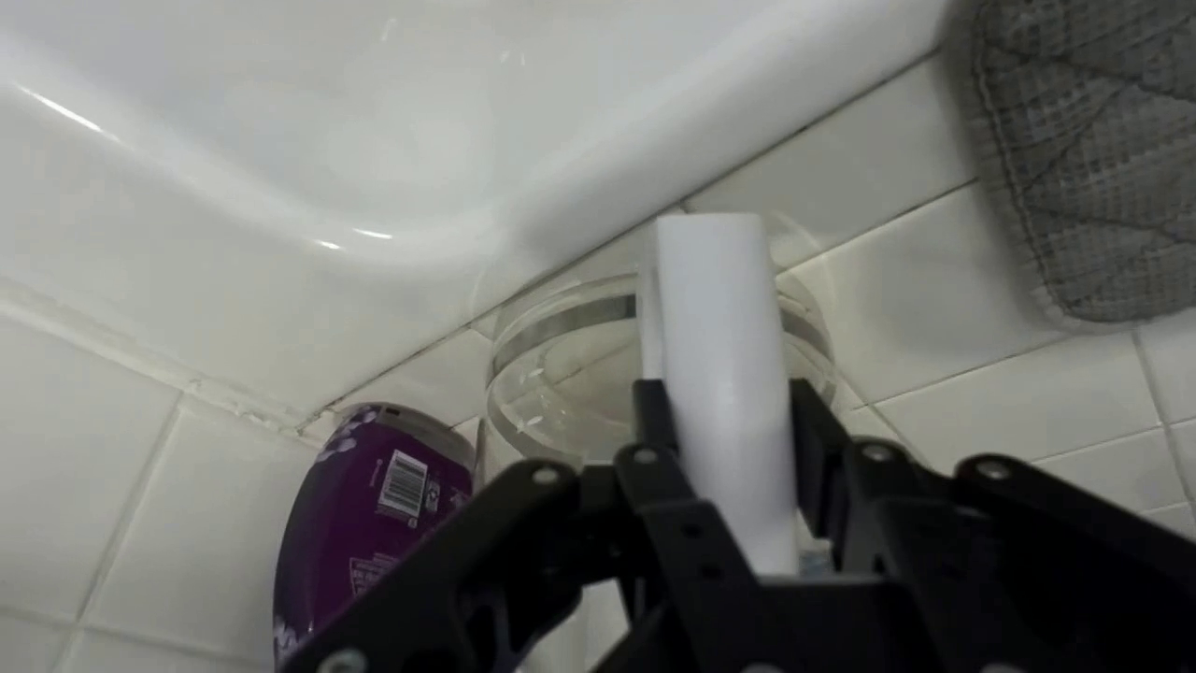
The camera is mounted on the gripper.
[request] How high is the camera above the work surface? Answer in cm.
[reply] 18.9
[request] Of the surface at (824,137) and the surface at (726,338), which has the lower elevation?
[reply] surface at (824,137)
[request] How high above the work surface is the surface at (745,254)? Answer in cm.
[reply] 6.3
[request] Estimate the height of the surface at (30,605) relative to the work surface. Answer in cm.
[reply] 11.0
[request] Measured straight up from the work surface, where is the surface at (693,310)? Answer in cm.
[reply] 7.7
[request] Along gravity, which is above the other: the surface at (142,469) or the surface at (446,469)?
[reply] surface at (142,469)
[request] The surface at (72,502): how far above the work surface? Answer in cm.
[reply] 7.1
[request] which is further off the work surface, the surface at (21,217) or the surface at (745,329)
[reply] surface at (745,329)
